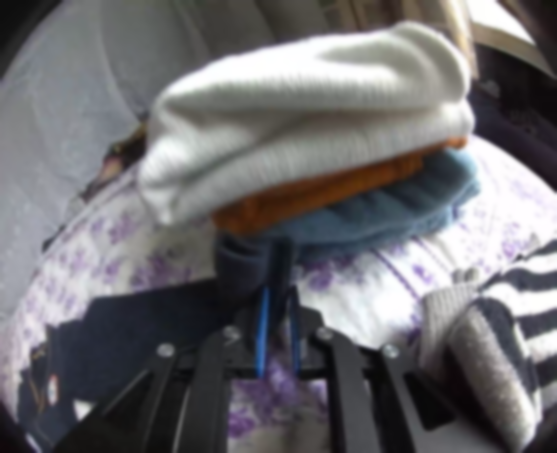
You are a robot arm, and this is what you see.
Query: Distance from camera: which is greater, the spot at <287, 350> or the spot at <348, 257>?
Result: The spot at <348, 257>, it's more distant.
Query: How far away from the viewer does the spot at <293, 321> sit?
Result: It's roughly 9.0 cm from the lens.
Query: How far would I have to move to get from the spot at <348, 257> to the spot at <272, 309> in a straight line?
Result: Best guess: 6.0 cm.
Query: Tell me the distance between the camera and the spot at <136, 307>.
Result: 15.8 cm, roughly.
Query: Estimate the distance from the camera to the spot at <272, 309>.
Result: 11.8 cm.
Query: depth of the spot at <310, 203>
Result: The depth is 10.1 cm.
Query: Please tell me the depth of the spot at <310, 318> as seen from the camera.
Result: Its depth is about 9.1 cm.
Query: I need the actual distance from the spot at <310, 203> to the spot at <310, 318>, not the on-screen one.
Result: My estimate is 5.3 cm.
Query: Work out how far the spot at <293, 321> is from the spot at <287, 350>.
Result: About 3.0 cm apart.
